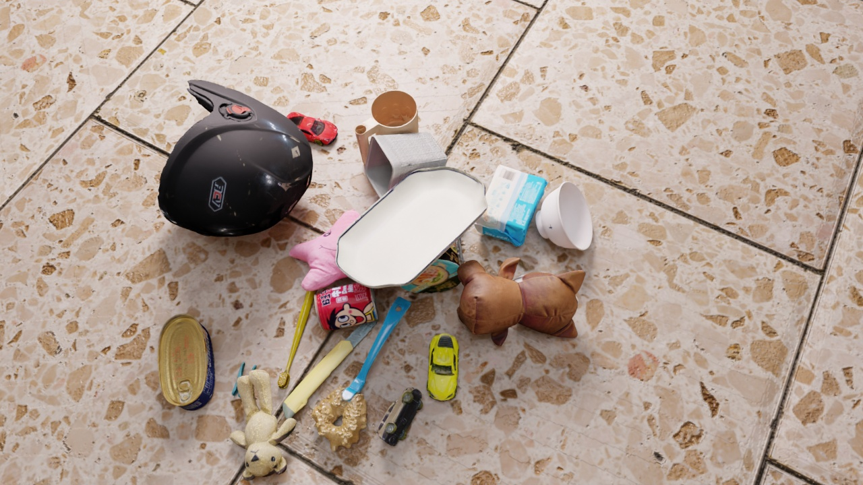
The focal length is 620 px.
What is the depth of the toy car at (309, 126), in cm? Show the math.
Edge pixels: (287, 117), (337, 131)
Real size ~ 10.0 cm
Apparent size = sqrt((337 - 287)**2 + (131 - 117)**2) = 52 px
Depth = focal length * real size / apparent size = 620 * 10.0 / 52 = 119.2 cm
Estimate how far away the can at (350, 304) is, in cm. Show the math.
Edge pixels: (317, 312), (374, 299)
Real size ~ 9.4 cm
Apparent size = sqrt((374 - 317)**2 + (312 - 299)**2) = 58 px
Depth = focal length * real size / apparent size = 620 * 9.4 / 58 = 100.5 cm
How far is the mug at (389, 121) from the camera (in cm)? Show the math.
Edge pixels: (356, 139), (416, 103)
Real size ~ 12.6 cm
Apparent size = sqrt((416 - 356)**2 + (139 - 103)**2) = 70 px
Depth = focal length * real size / apparent size = 620 * 12.6 / 70 = 111.6 cm
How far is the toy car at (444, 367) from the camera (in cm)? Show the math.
Edge pixels: (445, 333), (441, 401)
Real size ~ 10.7 cm
Apparent size = sqrt((445 - 441)**2 + (401 - 333)**2) = 68 px
Depth = focal length * real size / apparent size = 620 * 10.7 / 68 = 97.6 cm
